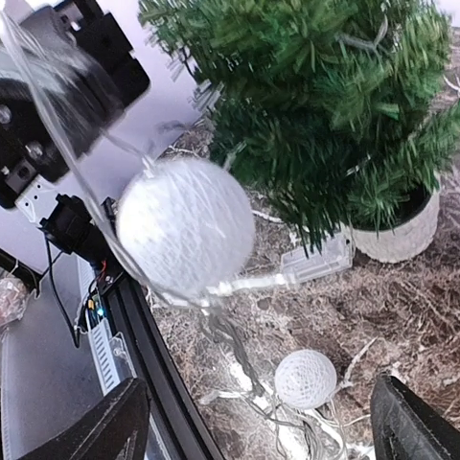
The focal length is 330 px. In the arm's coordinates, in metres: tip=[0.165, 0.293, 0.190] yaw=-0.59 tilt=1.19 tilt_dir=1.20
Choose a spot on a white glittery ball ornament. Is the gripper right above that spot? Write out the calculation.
White glittery ball ornament: pixel (185, 222)
Spot straight below the gripper: (370, 426)
Gap right in the image ≈ -0.007 m
Gap up in the image ≈ 0.047 m
Image right, in the arm's axes = (cos(yaw), sin(yaw)) = (cos(-0.59), sin(-0.59)) = (0.831, -0.556)
Image up, in the arm's axes = (-sin(yaw), cos(yaw)) = (0.556, 0.831)
Move = gap right × image right + gap up × image up = -0.007 × (0.831, -0.556) + 0.047 × (0.556, 0.831) = (0.020, 0.043) m
Target = tip + move = (0.165, 0.293) + (0.020, 0.043) = (0.185, 0.336) m
Distance to move = √(0.020² + 0.043²) = 0.047 m
Lined up (within 0.02 m)? 0.047 ≥ 0.02, so no
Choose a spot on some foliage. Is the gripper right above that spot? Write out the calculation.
Foliage: pixel (328, 85)
Spot straight below the gripper: (370, 426)
Gap right in the image ≈ 0.046 m, ignoring height (the point only appears left of the landing spot because of the viewpoint)
Gap up in the image ≈ 0.109 m
Image right, in the arm's axes = (cos(yaw), sin(yaw)) = (cos(-0.59), sin(-0.59)) = (0.831, -0.556)
Image up, in the arm's axes = (-sin(yaw), cos(yaw)) = (0.556, 0.831)
Move = gap right × image right + gap up × image up = 0.046 × (0.831, -0.556) + 0.109 × (0.556, 0.831) = (0.099, 0.065) m
Target = tip + move = (0.165, 0.293) + (0.099, 0.065) = (0.264, 0.358) m
Distance to move = √(0.099² + 0.065²) = 0.118 m
Lined up (within 0.02 m)? 0.118 ≥ 0.02, so no
